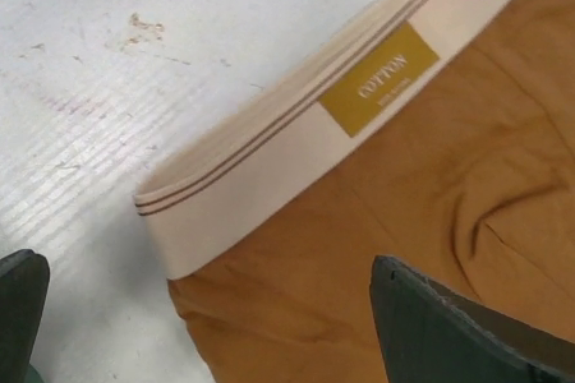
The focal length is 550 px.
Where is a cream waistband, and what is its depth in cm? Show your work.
Position in the image: (237, 175)
Edge pixels: (344, 29), (405, 103)
Size in pixels = √((405 − 344)² + (103 − 29)²) = 96 px
Actual size ≈ 4.4 cm
Depth = focal length × actual size ÷ size in pixels = 550 × 4.4 ÷ 96 = 25.2 cm
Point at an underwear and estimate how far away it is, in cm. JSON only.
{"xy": [511, 138], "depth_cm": 26.0}
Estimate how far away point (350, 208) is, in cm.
25.4
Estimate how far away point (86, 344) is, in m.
0.246
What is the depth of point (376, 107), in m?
0.251
